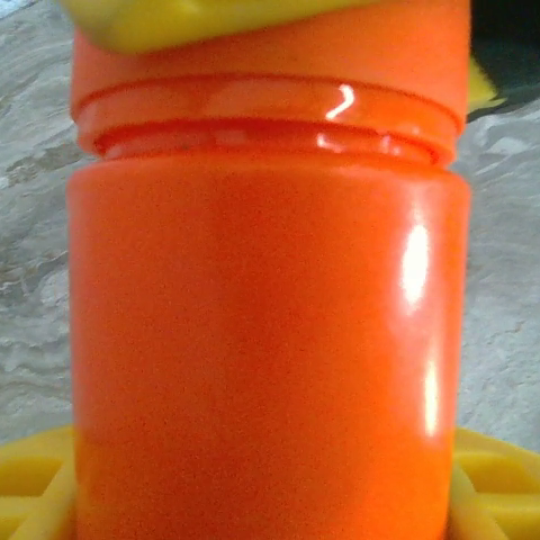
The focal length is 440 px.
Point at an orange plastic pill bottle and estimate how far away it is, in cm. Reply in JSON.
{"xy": [262, 338], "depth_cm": 4.6}
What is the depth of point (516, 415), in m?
0.238
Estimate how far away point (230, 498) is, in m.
0.048
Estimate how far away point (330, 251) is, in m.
0.046
